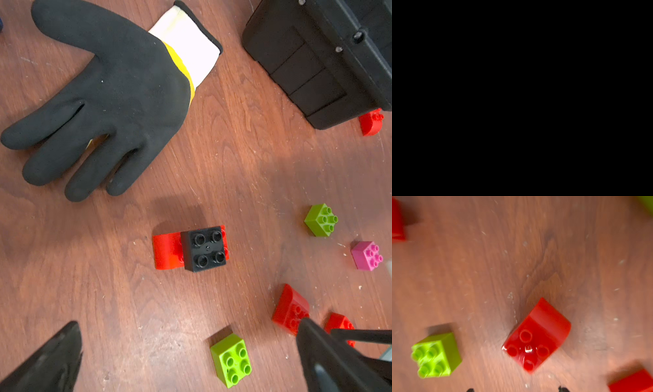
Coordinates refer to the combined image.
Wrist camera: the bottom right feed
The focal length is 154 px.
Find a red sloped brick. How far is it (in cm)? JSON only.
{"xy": [536, 336], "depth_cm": 11.2}
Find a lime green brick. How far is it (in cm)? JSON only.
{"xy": [436, 354], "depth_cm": 13.6}
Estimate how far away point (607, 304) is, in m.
0.120
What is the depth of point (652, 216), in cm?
10.2
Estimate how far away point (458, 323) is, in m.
0.150
